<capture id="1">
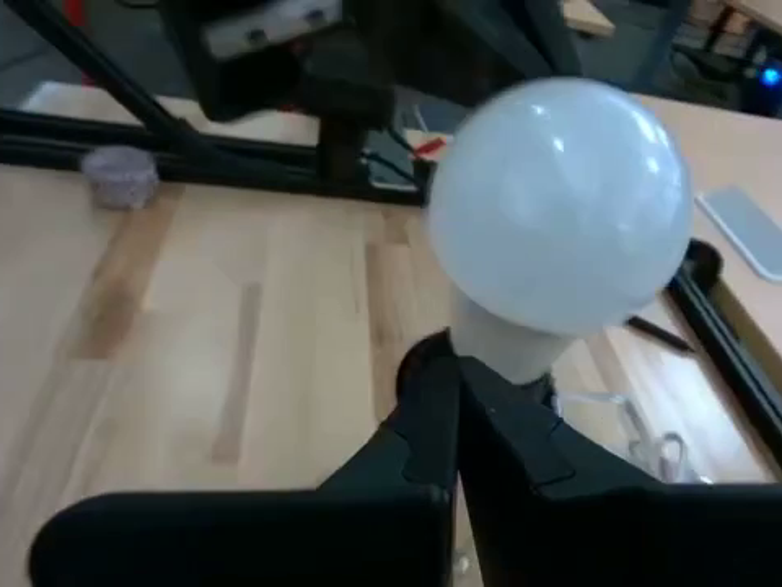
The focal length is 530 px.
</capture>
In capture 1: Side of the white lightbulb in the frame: right.
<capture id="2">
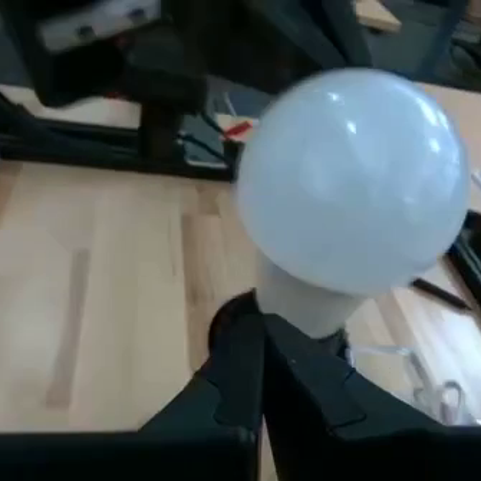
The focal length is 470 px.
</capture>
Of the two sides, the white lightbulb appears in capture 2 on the right.
